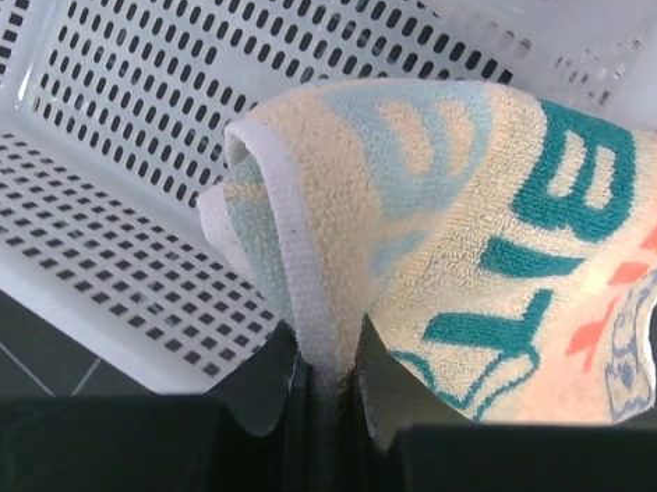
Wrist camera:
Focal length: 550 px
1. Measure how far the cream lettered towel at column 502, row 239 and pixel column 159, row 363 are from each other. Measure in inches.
6.1
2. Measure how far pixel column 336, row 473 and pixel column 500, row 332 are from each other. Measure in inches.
3.2
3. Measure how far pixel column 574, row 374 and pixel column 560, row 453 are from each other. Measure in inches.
7.0
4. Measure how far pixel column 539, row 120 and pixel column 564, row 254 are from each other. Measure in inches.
1.6
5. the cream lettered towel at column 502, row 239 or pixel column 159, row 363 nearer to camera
cream lettered towel at column 502, row 239
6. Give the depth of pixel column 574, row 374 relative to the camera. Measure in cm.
19.1
